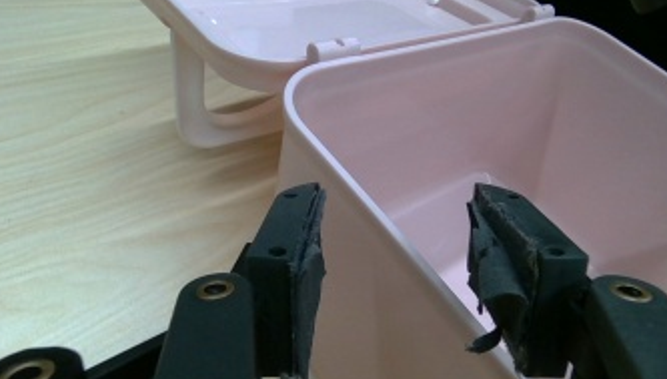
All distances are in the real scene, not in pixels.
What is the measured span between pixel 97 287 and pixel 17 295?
32mm

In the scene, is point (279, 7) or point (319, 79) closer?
point (319, 79)

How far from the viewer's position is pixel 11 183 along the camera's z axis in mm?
246

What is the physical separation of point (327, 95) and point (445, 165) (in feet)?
0.455

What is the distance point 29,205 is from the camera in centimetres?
24.0

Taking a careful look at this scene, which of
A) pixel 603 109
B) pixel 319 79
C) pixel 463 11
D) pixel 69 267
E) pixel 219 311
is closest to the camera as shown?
pixel 219 311

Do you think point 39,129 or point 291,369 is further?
point 39,129

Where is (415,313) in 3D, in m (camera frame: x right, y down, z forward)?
(0.021, 0.031, 0.107)

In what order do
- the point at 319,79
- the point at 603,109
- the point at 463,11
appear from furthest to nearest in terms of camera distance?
the point at 463,11 > the point at 603,109 > the point at 319,79

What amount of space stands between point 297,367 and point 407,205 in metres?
0.227

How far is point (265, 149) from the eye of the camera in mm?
305

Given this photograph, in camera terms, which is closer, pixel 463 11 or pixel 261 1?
pixel 261 1

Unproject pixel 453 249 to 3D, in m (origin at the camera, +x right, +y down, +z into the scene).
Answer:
(0.079, 0.040, 0.281)

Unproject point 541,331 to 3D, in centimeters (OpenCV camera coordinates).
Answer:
(3.7, 2.5, 7.5)

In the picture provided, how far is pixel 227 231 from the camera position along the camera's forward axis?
0.835 ft

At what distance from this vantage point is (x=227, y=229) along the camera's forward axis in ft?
0.837

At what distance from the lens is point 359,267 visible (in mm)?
133

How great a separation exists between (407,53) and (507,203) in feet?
0.395

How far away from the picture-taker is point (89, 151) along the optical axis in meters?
0.272

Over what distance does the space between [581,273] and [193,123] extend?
223mm

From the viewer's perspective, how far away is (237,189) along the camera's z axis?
0.277m

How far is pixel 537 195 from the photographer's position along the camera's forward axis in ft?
1.033

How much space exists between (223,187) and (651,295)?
24.2 centimetres
